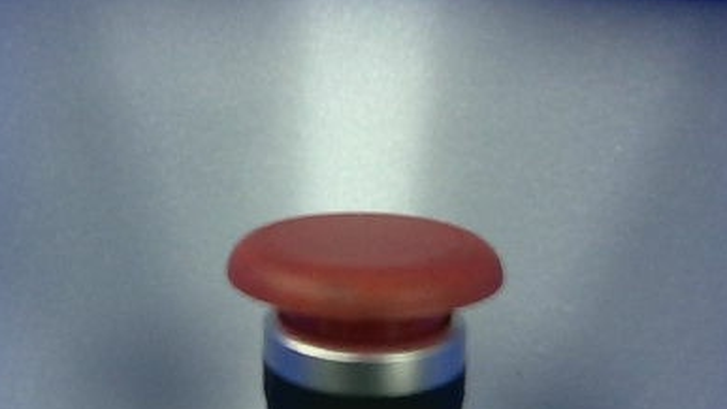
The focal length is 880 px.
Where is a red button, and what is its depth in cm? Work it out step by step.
Position in the image: (351, 278)
Opposite edges: (230, 278), (501, 278)
Span in the image = 501 − 230 = 271 px
Physical span ≈ 4.3 cm
Depth = focal length × physical span / span in the image = 880 × 4.3 / 271 = 14.0 cm
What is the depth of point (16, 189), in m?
0.183
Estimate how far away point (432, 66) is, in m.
0.178
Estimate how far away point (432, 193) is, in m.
0.181
